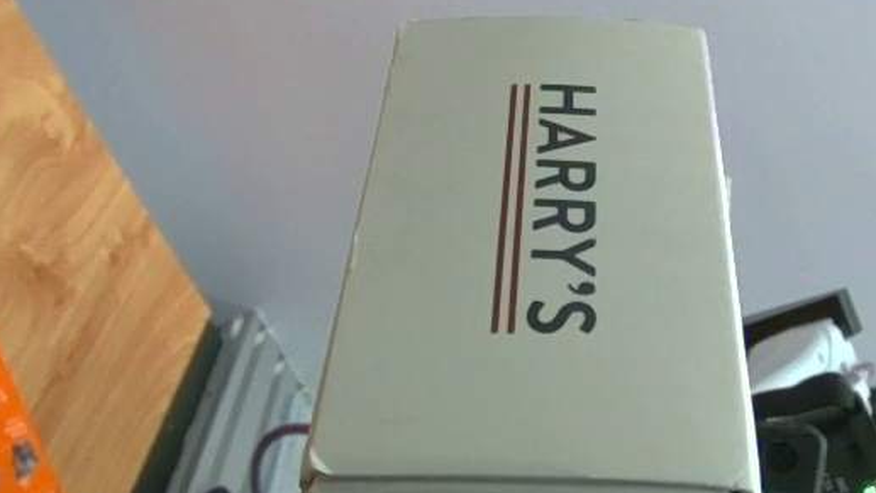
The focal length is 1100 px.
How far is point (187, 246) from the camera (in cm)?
81.5
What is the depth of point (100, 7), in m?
0.726
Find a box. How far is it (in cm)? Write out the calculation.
Pixel: (532, 490)
Endpoints: (305, 458), (753, 458)
Size in the image = 753 − 305 = 448 px
Actual size ≈ 3.3 cm
Depth = focal length × actual size / size in the image = 1100 × 3.3 / 448 = 8.1 cm
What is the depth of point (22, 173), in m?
0.605
